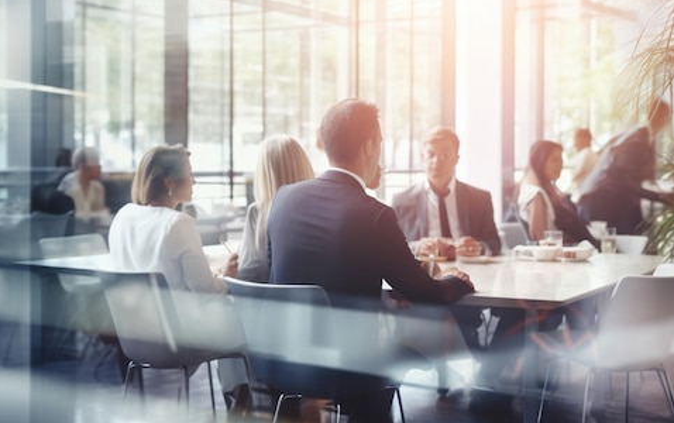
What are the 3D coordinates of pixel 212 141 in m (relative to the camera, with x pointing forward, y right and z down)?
(9.87, -1.24, -0.70)

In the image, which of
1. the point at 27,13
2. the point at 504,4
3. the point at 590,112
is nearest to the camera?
the point at 27,13

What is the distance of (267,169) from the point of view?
13.2ft

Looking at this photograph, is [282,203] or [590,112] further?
[590,112]

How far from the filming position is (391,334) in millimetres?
4027

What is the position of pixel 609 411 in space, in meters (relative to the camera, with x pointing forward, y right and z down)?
(4.97, 1.35, 0.99)

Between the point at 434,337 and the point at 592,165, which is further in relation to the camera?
the point at 592,165

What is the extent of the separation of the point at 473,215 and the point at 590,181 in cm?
262

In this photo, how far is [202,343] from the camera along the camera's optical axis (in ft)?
12.7

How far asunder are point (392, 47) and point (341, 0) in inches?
41.2

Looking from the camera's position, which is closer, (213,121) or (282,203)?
(282,203)

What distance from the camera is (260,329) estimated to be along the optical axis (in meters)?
3.29

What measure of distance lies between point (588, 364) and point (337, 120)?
4.56ft

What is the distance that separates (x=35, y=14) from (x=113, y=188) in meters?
3.11

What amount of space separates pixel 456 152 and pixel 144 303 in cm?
213

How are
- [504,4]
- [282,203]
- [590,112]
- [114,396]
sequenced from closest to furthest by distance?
[282,203]
[114,396]
[504,4]
[590,112]

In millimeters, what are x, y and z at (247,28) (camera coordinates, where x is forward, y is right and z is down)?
(10070, -910, -1855)

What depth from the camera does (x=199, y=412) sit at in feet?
16.1

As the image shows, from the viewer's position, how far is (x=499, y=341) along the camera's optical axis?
5193mm

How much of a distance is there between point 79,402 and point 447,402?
6.26 feet

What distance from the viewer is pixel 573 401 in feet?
17.1

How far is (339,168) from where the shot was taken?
3347 millimetres

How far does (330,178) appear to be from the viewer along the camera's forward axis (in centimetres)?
330
